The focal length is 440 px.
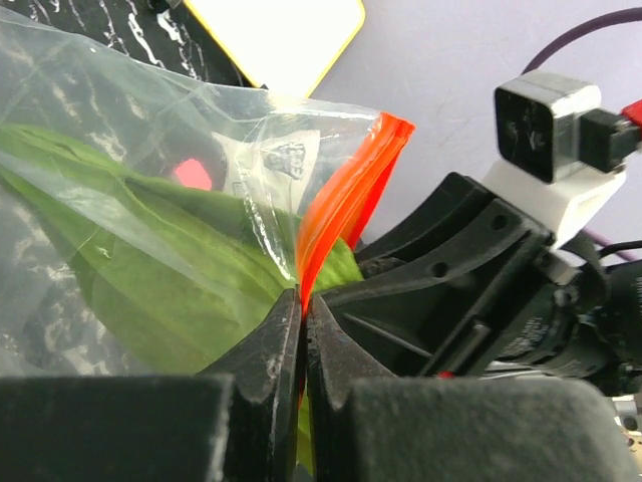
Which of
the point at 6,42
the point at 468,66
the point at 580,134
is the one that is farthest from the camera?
the point at 468,66

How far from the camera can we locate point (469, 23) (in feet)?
2.056

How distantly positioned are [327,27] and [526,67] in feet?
0.950

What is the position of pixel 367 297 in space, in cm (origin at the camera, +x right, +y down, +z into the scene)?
(2.0, 2.5, 19.2)

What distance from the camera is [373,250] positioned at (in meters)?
0.211

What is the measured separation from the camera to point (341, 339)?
0.323ft

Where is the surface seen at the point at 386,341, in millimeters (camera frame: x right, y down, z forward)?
(31, 47, 203)

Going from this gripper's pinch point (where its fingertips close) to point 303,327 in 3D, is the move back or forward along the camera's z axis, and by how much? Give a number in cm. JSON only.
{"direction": "back", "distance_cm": 3.6}

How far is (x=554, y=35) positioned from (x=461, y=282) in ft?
1.848

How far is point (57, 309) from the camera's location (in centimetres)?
28.9

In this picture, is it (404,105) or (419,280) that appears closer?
(419,280)

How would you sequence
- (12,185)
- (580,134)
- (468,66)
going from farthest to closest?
(468,66), (12,185), (580,134)

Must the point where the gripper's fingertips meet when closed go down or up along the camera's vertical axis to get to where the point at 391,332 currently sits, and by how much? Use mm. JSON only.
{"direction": "down", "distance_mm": 23}

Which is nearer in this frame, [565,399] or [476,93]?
[565,399]

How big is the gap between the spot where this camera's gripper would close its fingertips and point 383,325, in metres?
0.067

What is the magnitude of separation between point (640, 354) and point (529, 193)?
0.101 m

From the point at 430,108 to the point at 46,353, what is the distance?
2.026ft

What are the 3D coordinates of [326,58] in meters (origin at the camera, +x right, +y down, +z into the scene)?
(0.008, -0.258, 0.615)

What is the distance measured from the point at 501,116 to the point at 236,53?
0.402m

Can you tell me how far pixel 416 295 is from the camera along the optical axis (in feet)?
0.649

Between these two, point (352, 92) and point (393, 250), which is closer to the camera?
point (393, 250)

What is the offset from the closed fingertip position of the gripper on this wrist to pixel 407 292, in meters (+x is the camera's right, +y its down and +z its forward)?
(0.045, 0.003, 0.047)

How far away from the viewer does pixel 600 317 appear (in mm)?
229

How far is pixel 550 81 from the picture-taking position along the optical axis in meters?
0.196

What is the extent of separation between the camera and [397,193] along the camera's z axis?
2.562ft

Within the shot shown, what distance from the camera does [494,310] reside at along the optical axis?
20.3cm
